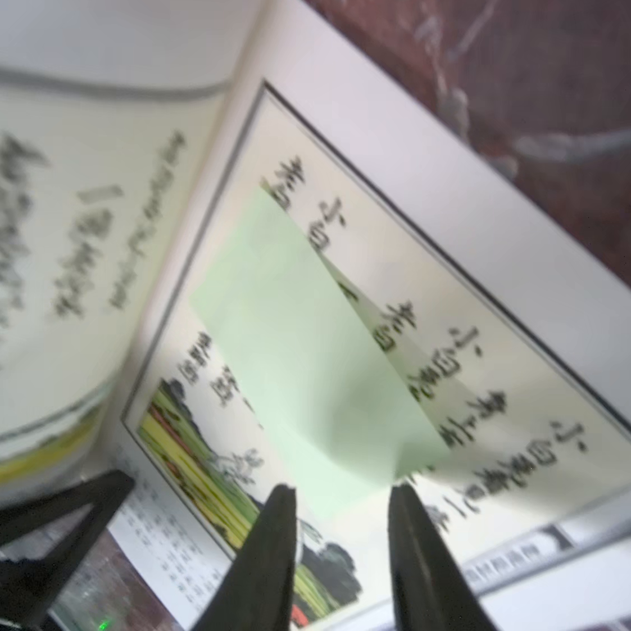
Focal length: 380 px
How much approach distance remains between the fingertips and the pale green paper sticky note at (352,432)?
Looks like 0.019 m.
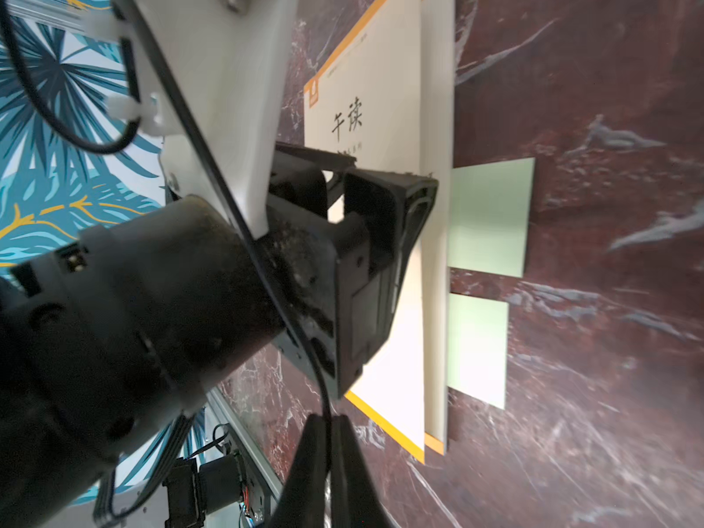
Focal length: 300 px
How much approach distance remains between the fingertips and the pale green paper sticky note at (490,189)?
Looks like 0.089 m.
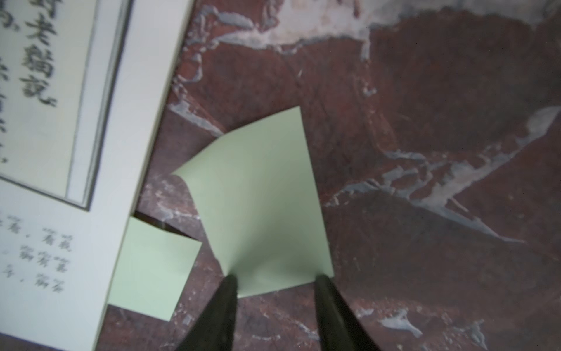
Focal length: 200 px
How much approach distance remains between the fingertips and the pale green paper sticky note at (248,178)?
Looks like 0.007 m.
